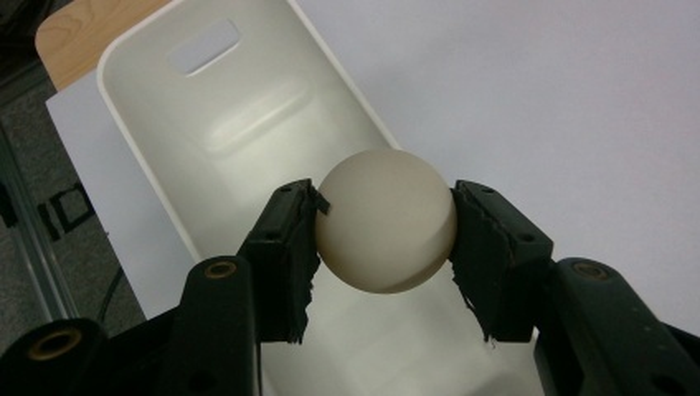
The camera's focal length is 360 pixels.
Between the white plastic bin at (240, 124) and the cream-white ball at (385, 221), the one lying at greater depth is the white plastic bin.
A gripper closing on the cream-white ball at (385, 221) needs an opening of about 1.5 inches.
